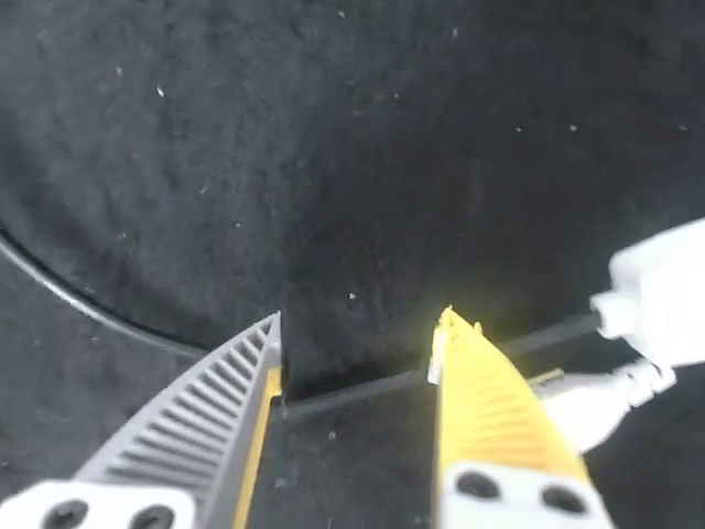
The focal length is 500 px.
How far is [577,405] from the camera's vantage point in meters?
0.135

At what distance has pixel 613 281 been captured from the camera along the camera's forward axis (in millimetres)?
133

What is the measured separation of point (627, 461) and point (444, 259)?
8.5cm

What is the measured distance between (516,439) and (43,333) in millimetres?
117

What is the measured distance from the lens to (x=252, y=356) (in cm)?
10.6

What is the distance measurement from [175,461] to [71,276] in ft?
0.228

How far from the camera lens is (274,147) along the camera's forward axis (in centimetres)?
12.1

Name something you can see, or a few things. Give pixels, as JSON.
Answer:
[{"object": "black cord", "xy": [353, 388]}]

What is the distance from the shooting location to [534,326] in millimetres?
137

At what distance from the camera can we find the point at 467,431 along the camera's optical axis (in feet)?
0.287

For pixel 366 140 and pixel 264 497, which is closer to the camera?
pixel 366 140

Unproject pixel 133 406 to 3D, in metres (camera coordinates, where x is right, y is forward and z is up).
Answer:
(-0.057, 0.139, -0.041)

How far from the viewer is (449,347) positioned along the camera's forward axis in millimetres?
109

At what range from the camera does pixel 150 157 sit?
12.1cm

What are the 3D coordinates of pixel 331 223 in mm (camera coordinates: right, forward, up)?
(-2, 127, 9)

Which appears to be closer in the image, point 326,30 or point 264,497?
point 326,30

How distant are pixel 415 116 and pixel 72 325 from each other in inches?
4.04

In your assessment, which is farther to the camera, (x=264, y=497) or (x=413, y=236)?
(x=264, y=497)
